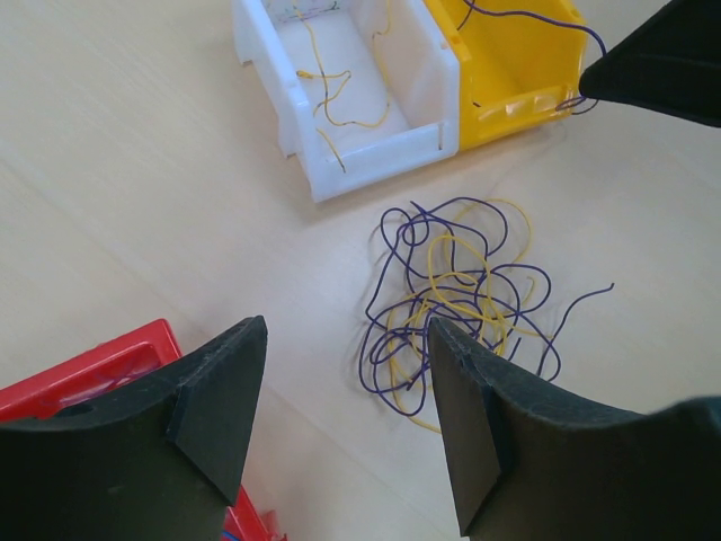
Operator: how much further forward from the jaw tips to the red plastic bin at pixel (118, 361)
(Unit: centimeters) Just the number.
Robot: 1.9
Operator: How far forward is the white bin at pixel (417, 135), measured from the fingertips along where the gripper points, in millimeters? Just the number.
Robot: 194
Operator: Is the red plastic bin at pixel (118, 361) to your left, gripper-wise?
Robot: Yep.
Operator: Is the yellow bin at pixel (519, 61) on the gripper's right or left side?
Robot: right
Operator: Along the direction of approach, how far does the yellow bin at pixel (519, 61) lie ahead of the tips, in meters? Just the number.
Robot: 0.312
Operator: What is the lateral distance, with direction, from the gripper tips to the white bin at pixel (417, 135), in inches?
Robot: right by 1.8
